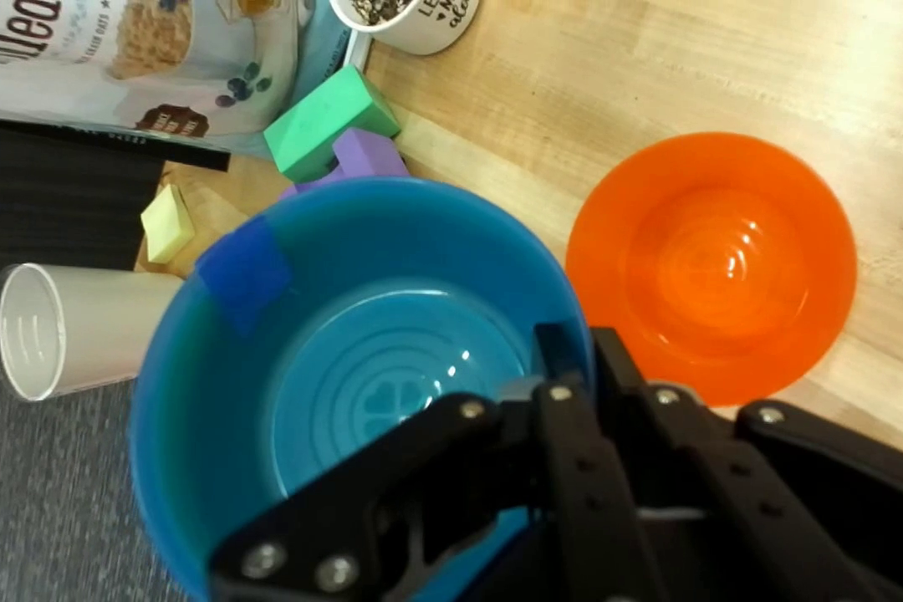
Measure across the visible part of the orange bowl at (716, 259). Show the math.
Real span ≈ 12.2 cm
Edge pixels: (616, 165), (820, 360)
Span in pixels = √((820 − 616)² + (360 − 165)²) = 282 px
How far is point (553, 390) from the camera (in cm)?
12.7
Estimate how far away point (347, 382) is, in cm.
20.3
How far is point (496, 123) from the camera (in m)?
0.381
